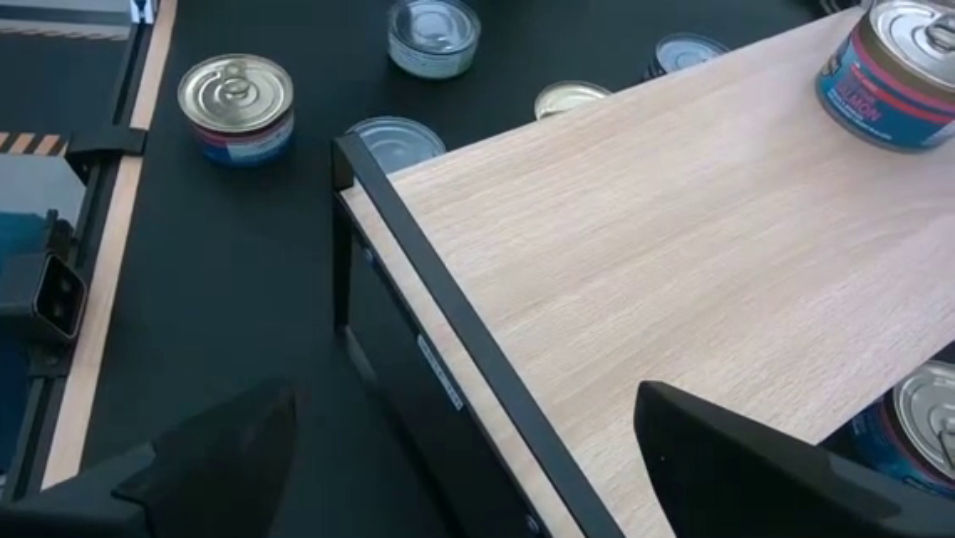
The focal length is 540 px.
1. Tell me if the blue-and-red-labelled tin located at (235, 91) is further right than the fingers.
no
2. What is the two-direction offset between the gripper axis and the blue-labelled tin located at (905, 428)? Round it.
30cm right / 14cm down
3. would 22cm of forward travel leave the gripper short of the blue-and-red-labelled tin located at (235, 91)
yes
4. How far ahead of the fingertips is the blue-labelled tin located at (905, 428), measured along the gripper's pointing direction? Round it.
20cm
